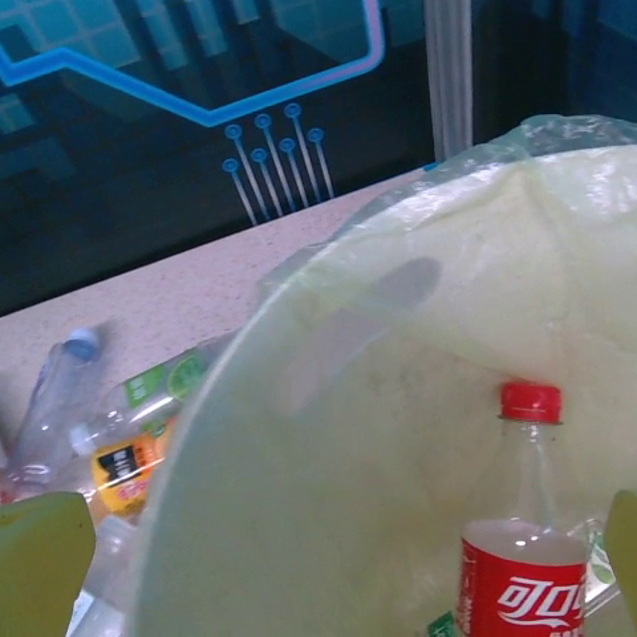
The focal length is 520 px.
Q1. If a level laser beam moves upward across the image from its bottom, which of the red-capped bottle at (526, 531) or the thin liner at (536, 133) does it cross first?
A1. the red-capped bottle

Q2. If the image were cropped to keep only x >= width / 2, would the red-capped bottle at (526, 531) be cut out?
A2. no

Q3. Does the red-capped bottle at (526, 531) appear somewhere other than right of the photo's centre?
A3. no

